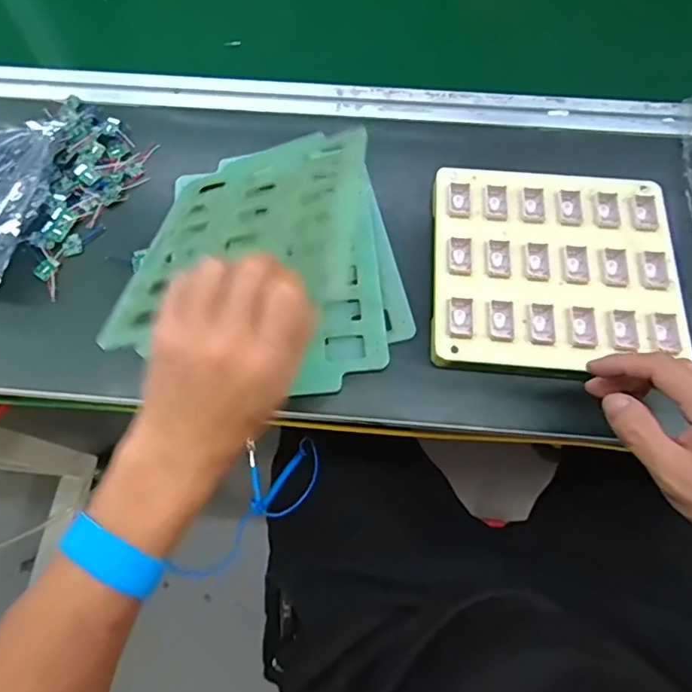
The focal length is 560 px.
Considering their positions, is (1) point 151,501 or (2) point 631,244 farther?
(2) point 631,244

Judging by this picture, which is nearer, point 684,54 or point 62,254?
point 62,254

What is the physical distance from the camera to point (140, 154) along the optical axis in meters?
0.519

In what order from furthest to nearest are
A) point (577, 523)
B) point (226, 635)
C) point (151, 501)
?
point (226, 635) → point (577, 523) → point (151, 501)

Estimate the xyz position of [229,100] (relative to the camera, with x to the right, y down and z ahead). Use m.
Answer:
(-0.123, -0.258, 0.543)

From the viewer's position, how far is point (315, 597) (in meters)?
0.521

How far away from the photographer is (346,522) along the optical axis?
1.816ft

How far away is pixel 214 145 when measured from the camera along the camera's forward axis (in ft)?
1.726

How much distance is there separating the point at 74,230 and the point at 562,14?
87.5cm

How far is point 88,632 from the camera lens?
297mm

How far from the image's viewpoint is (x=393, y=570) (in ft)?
1.707

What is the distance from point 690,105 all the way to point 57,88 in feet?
2.120

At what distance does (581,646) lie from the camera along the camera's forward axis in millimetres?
413

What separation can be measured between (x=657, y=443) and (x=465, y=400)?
0.139 meters

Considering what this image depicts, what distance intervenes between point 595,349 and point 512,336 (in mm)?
65

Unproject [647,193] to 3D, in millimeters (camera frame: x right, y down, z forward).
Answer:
(264, -137, 478)

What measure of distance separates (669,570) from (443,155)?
0.463 meters

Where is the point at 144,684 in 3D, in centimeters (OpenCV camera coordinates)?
(-33.1, 53.4, 99.7)

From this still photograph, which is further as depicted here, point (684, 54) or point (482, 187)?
point (684, 54)

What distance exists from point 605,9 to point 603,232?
628 millimetres

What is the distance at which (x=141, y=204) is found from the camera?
0.507 metres

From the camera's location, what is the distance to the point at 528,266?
0.469 m

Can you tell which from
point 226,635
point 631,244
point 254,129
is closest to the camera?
point 631,244
